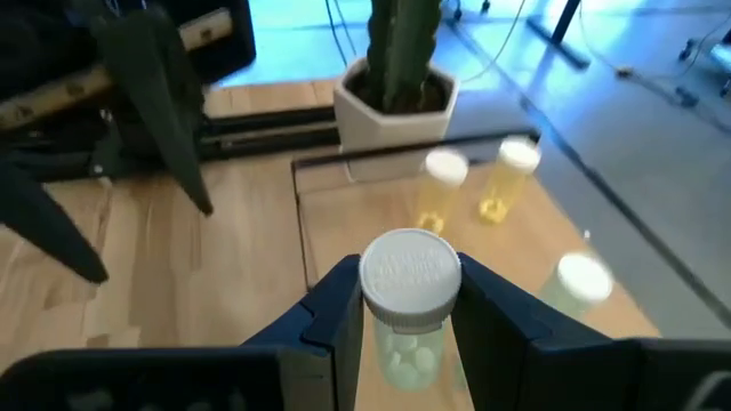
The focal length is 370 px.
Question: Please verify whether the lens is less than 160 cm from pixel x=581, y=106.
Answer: no

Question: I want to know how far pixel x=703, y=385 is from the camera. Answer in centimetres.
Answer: The camera is 3.6 cm from pixel x=703, y=385.

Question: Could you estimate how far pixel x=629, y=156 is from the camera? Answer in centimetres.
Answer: 196.7 cm.

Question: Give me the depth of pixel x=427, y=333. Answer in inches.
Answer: I'd estimate 3.8 in.

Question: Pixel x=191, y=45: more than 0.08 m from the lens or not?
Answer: yes

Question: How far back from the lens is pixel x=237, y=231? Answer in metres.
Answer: Around 0.428 m.

